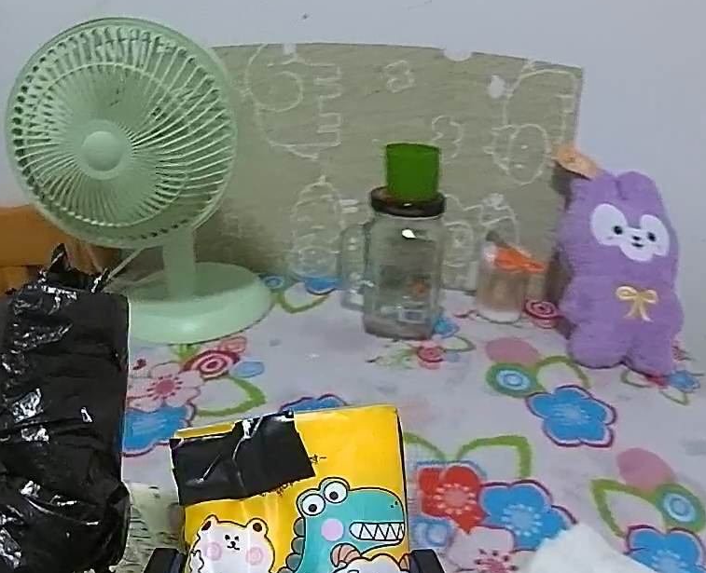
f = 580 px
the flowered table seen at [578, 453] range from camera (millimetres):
417
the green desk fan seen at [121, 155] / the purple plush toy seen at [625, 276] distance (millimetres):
467
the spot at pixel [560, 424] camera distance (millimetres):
450
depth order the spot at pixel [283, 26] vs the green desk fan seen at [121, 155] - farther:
spot at pixel [283, 26]
